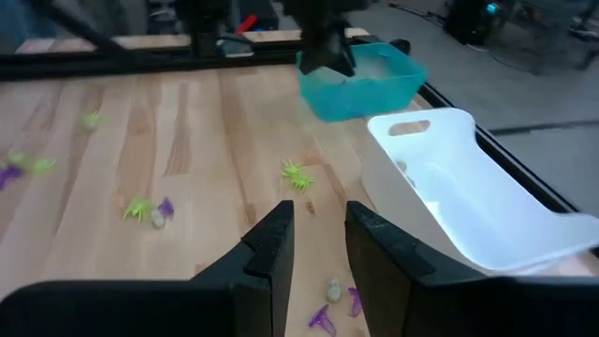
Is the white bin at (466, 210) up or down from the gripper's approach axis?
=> down
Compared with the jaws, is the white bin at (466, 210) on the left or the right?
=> right
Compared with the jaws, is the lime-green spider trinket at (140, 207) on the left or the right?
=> left
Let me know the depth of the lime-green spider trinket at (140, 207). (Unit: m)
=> 0.328
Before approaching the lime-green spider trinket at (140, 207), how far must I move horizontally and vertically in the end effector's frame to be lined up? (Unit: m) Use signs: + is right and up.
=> -0.181, -0.101
